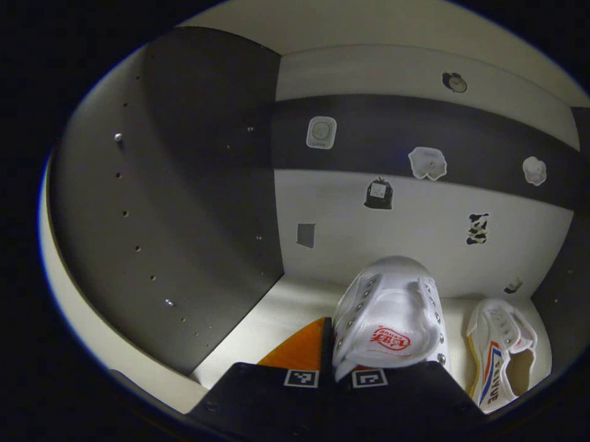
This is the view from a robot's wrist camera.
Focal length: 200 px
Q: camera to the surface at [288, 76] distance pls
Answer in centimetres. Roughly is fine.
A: 22 centimeters
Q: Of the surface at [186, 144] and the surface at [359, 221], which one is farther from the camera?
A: the surface at [359, 221]
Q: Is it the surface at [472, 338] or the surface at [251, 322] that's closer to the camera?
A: the surface at [472, 338]
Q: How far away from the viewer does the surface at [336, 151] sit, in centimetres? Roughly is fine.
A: 24 centimeters
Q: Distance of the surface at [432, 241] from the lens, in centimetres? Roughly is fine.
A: 22 centimeters
